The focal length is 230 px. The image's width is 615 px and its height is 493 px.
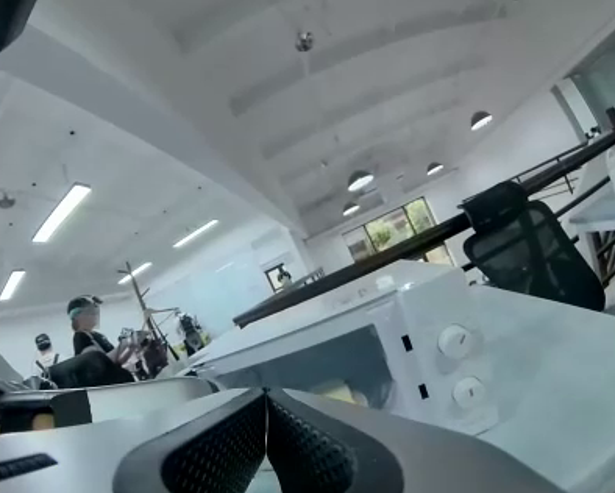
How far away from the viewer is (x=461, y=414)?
24.7 cm

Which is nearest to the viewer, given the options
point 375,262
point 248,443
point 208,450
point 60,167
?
point 208,450

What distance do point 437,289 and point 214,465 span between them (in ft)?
0.892

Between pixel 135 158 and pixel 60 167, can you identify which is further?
pixel 135 158

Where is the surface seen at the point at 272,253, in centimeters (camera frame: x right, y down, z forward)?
(-81.5, 15.9, 546.8)

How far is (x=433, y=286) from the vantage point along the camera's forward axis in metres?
0.260

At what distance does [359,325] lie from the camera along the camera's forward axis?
30.1cm

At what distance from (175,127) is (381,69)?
3.471 meters

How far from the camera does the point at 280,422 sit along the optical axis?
8.2 centimetres

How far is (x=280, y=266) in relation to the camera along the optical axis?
544.0cm

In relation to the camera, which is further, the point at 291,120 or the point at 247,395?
the point at 291,120

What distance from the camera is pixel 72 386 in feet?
1.986

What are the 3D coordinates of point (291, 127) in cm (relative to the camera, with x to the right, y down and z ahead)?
(-23.1, -199.1, 378.3)

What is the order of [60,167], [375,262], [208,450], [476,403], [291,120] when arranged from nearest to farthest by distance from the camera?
[208,450], [476,403], [375,262], [60,167], [291,120]

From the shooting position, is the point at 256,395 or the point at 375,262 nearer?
the point at 256,395

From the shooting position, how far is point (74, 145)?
198.0cm

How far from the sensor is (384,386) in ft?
1.379

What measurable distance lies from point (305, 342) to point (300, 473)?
24.7 centimetres

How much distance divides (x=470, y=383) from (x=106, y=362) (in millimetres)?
1366

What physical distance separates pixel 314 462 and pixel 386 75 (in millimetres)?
4588

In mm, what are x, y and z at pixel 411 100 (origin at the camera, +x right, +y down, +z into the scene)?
(2033, -2808, 4181)

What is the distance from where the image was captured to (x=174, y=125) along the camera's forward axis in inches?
49.07

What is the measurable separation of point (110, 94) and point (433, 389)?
1.517 m
